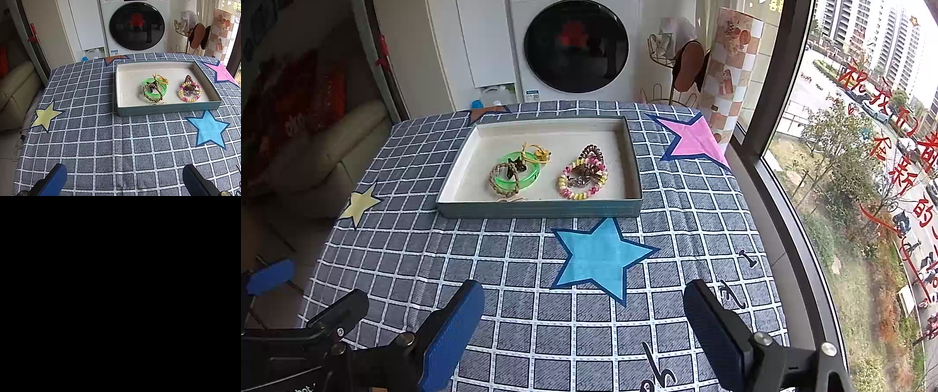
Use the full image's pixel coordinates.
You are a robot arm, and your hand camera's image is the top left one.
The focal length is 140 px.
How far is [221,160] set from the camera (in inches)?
9.23

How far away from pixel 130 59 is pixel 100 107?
272 mm

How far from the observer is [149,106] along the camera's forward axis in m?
0.329

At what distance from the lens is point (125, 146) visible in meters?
0.295

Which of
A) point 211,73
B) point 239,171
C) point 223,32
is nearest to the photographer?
point 239,171

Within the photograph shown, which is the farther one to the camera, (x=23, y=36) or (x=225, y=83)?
(x=23, y=36)

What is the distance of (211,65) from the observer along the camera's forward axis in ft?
1.675

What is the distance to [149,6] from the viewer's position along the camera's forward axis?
1028 mm

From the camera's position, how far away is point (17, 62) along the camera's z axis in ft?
3.432

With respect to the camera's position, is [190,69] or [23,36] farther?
[23,36]

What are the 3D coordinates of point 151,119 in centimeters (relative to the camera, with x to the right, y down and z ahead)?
(7.7, 5.3, 34.2)

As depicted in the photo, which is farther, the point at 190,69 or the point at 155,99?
the point at 190,69

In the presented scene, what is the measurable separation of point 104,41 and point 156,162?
128.5 centimetres

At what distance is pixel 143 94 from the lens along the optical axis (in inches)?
15.92

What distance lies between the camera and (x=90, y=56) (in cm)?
139.4

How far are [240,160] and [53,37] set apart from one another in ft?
4.054

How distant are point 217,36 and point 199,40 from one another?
9.24 inches

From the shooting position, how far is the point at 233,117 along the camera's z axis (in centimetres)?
31.1

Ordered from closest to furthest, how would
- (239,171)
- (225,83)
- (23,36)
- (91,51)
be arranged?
(239,171) < (225,83) < (23,36) < (91,51)

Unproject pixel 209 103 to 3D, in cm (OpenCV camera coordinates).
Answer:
(23.8, 0.3, 32.1)

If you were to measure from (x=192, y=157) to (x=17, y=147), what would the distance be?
1.320m

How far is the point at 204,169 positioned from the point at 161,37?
4.153ft

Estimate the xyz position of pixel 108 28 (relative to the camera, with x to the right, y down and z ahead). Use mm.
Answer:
(-115, -661, 1192)
